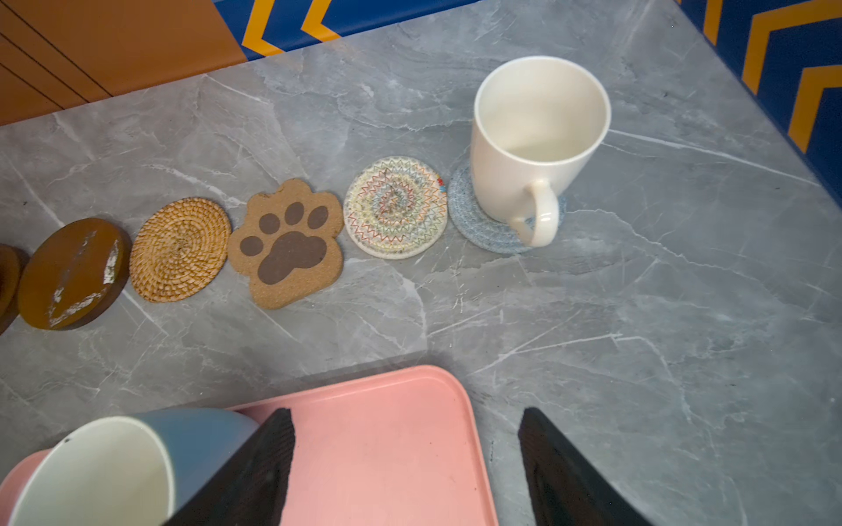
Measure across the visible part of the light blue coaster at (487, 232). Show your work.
True size ≈ 8.6 cm
Edges: (450, 180), (505, 254)
Apparent size = √((505 − 450)² + (254 − 180)²) = 92 px
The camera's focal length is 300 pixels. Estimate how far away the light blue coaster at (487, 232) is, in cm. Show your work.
Distance = focal length × true size / apparent size = 300 × 8.6 / 92 = 28.0 cm
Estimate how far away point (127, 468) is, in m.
0.17
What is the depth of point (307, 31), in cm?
40.4
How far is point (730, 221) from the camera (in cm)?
25.8
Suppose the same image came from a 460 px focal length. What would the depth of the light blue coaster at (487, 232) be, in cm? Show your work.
Distance = focal length × true size / apparent size = 460 × 8.6 / 92 = 43.0 cm
